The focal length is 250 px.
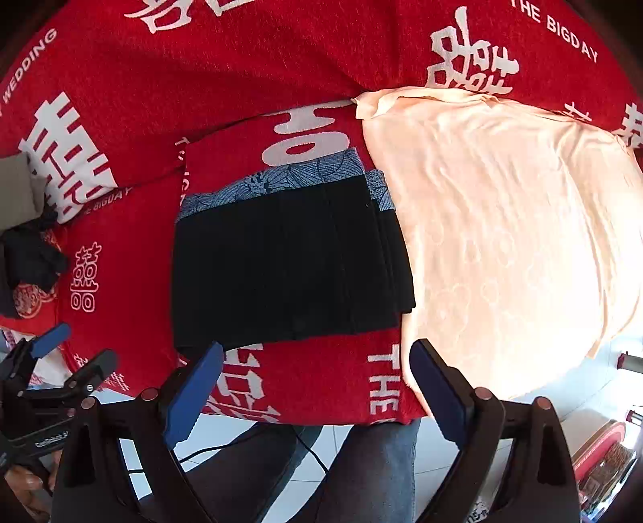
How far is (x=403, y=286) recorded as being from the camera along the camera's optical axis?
0.812ft

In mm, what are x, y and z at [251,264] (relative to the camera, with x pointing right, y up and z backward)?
(-72, 12, -266)

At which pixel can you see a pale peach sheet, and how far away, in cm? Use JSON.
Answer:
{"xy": [502, 225], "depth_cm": 26.8}

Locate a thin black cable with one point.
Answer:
(225, 446)

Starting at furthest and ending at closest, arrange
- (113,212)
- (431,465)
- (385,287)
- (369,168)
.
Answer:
1. (431,465)
2. (113,212)
3. (369,168)
4. (385,287)

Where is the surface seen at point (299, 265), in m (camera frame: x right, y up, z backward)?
(-0.018, 0.010, -0.254)

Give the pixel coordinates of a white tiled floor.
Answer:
(237,427)

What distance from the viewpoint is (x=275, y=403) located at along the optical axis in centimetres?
32.5

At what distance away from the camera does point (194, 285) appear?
0.276 m

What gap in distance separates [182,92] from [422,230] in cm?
43.4

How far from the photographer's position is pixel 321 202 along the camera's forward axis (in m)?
0.256

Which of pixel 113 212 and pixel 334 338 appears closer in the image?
pixel 334 338

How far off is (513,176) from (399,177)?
0.196 m

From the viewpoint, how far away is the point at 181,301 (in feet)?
0.910

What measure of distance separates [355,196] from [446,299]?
0.163 m

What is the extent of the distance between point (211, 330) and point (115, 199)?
50.1cm

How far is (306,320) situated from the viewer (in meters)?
0.239

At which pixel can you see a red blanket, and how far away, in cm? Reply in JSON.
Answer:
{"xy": [261, 73], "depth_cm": 26.8}

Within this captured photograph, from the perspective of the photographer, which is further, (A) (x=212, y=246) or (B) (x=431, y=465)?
(B) (x=431, y=465)

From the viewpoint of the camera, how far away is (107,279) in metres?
0.415

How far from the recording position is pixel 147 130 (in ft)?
1.099
